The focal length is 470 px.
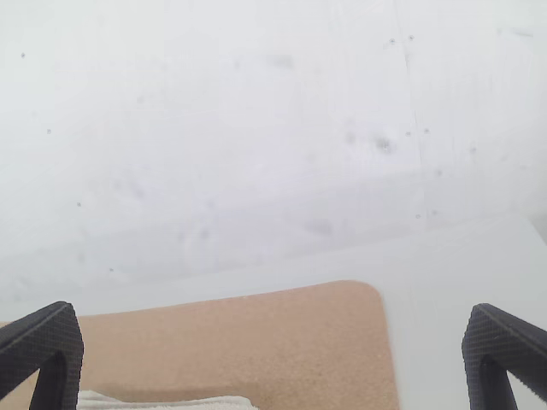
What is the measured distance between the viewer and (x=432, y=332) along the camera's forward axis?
1.159 feet

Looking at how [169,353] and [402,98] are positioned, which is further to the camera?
[402,98]

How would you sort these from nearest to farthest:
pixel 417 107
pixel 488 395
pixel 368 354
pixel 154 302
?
pixel 488 395 < pixel 368 354 < pixel 154 302 < pixel 417 107

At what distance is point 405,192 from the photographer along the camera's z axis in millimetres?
640

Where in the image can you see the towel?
(172, 407)

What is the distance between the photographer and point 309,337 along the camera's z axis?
0.38m

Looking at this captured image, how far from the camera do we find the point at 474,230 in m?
0.46

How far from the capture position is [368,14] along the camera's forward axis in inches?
20.16

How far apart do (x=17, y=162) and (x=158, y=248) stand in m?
0.28

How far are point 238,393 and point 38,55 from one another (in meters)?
0.52

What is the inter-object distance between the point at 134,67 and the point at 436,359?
48.8 cm

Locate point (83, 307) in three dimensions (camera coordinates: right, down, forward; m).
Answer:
(-0.236, 0.111, 0.512)

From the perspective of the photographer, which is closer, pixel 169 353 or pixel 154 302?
pixel 169 353

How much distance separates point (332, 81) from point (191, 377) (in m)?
0.38

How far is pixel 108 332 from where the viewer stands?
1.478 ft

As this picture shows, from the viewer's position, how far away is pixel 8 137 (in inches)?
24.00

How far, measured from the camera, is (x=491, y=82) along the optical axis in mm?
547

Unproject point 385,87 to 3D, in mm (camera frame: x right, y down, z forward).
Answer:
(132, -162, 563)
